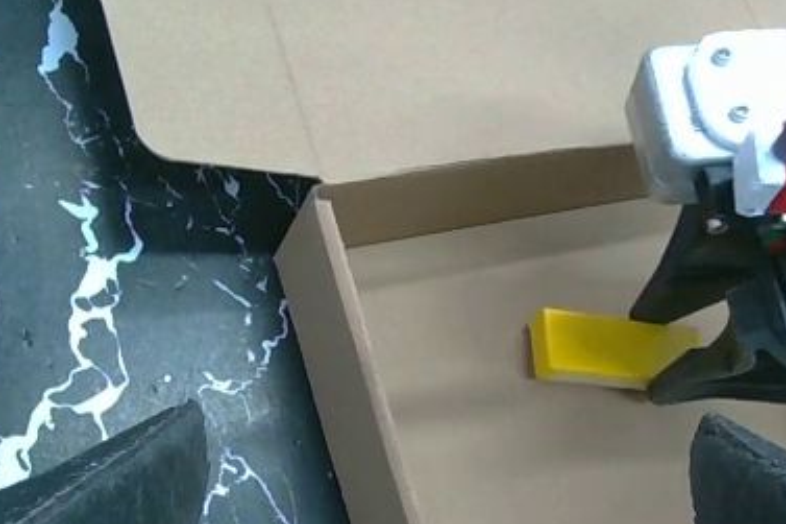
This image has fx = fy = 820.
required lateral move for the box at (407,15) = left
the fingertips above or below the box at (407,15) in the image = below
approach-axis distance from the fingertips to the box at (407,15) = 21.5 cm
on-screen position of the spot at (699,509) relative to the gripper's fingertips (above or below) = below
